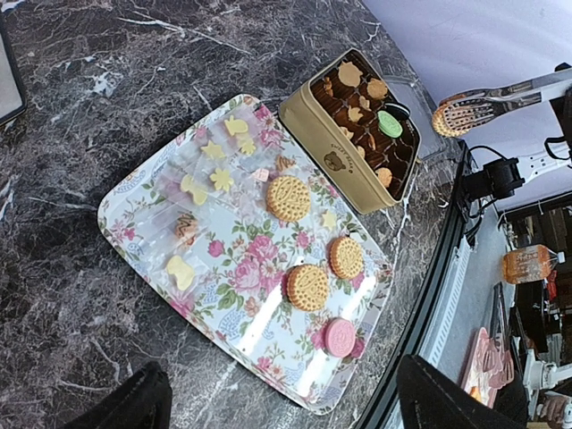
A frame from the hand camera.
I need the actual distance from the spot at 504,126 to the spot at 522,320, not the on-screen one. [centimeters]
324.6
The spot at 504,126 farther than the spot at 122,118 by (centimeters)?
43.7
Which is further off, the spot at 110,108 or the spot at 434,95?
spot at 434,95
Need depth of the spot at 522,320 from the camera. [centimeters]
261.0
